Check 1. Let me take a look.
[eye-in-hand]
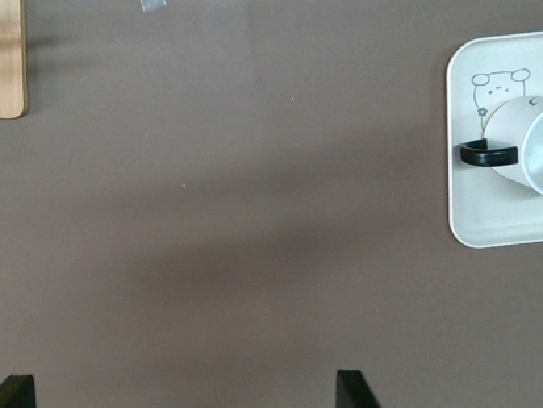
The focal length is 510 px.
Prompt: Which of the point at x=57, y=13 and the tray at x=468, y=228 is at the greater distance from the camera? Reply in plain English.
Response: The tray at x=468, y=228 is the more distant one.

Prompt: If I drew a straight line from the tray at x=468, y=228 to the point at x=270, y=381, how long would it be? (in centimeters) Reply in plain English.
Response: Just about 28.0 cm.

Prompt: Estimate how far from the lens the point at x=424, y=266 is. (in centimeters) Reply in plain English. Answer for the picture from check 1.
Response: Looks like 58.2 cm.

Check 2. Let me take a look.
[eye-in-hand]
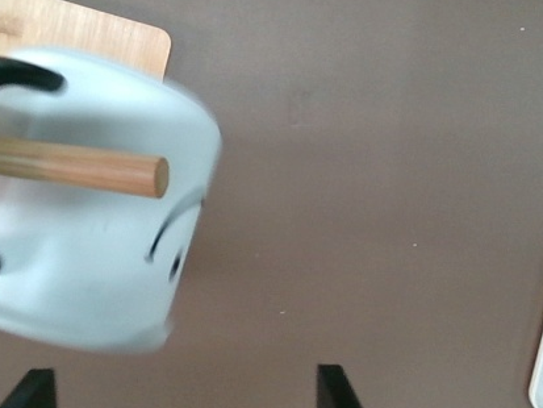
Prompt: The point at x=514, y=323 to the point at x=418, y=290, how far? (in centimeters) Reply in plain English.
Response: ~11.7 cm

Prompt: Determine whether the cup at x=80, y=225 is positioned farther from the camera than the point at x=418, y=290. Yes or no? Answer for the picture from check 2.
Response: No.

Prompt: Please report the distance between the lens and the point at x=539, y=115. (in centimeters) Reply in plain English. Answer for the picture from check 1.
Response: Close to 46.5 cm.

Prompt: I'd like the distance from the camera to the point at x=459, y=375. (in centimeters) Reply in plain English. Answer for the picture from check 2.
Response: Looks like 55.6 cm.

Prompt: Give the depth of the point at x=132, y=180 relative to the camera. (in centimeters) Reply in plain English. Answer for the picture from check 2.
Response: 11.5 cm from the camera.

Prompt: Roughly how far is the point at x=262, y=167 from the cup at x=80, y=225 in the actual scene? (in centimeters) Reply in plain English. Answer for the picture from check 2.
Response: Approximately 32.9 cm.

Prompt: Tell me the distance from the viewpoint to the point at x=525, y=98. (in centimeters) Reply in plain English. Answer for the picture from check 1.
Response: 52.8 cm.

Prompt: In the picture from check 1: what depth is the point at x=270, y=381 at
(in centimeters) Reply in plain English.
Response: About 59.7 cm.

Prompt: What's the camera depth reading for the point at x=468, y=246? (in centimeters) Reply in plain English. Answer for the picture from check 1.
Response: About 58.1 cm.

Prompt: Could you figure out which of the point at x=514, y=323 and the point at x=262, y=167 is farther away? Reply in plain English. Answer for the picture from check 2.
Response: The point at x=514, y=323 lies farther out.

